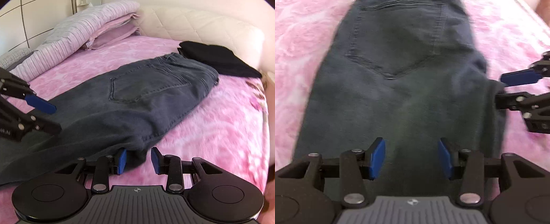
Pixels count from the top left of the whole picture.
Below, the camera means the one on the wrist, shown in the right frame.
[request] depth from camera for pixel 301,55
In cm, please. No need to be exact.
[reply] about 30 cm
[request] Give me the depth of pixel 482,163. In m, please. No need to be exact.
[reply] about 0.09 m
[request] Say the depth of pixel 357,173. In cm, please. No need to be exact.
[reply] about 8 cm
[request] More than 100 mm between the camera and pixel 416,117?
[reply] yes
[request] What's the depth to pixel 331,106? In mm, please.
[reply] about 224 mm
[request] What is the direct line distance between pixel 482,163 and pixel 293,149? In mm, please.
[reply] about 211 mm
